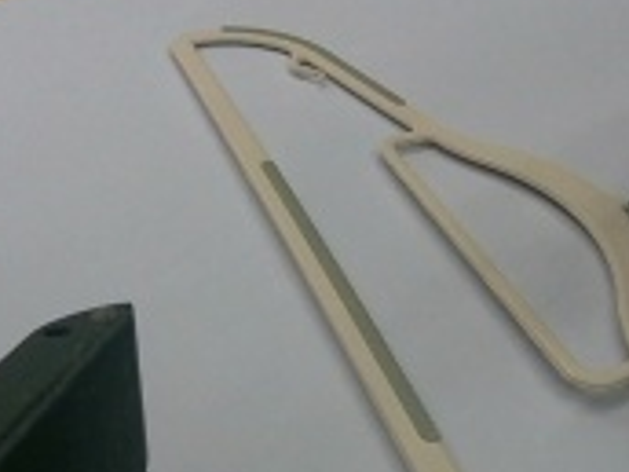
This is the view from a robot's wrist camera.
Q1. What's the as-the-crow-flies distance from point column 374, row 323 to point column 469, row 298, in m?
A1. 0.037 m

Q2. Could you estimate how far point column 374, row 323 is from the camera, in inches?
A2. 10.4 in

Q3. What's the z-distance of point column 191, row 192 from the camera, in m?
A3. 0.325 m

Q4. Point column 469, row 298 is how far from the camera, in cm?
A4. 27.5 cm

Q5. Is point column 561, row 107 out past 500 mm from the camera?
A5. No

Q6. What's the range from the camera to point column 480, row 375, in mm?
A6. 248 mm

